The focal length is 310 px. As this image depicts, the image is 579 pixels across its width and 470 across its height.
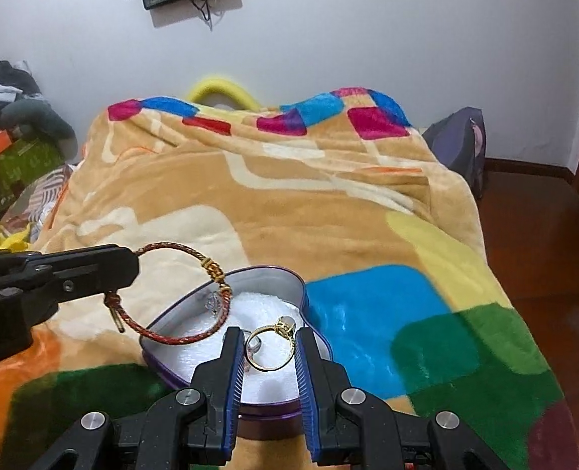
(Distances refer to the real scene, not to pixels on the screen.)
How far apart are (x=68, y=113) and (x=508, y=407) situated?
198.7cm

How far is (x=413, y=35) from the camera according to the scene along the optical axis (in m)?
1.070

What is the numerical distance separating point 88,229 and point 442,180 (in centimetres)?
48.1

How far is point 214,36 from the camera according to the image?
113.5cm

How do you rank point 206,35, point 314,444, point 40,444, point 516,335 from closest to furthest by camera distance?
point 314,444, point 40,444, point 516,335, point 206,35

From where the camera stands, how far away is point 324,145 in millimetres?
596

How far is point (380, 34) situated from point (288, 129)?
0.858 m

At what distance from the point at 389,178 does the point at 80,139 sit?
1.757m

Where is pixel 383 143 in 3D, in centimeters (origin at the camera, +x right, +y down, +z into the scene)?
(18.1, -17.5, 55.7)

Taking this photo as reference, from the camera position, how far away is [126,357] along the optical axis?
170 millimetres

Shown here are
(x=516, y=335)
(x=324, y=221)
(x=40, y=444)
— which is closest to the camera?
(x=40, y=444)

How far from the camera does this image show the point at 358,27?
1.082 meters

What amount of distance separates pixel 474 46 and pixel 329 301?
4.921 feet

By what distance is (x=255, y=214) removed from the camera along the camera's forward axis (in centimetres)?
29.1

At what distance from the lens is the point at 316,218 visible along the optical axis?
0.918 feet

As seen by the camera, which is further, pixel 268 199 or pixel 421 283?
pixel 268 199

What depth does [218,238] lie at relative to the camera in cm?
27.3

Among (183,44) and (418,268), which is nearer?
(418,268)

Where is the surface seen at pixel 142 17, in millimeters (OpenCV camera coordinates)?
(-635, -1023, 1047)

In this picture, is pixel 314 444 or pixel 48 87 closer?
pixel 314 444

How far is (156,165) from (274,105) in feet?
3.651

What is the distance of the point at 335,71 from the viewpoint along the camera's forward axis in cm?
122.4

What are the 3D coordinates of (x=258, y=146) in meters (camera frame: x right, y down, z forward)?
(-0.057, -0.169, 0.574)
